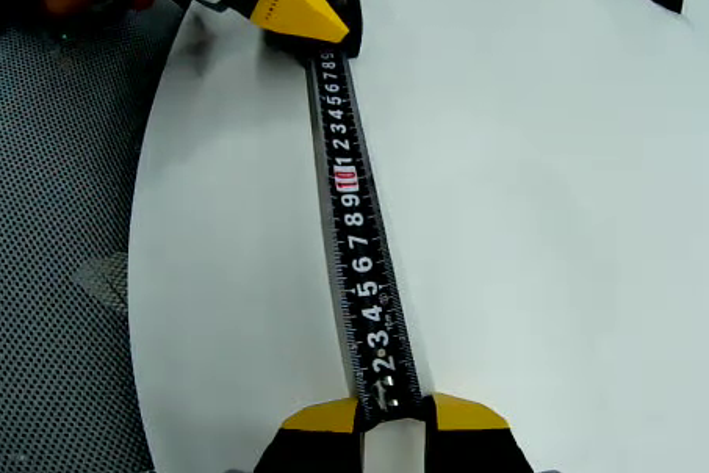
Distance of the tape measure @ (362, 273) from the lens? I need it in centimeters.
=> 12.5 cm
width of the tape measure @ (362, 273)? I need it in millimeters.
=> 24 mm
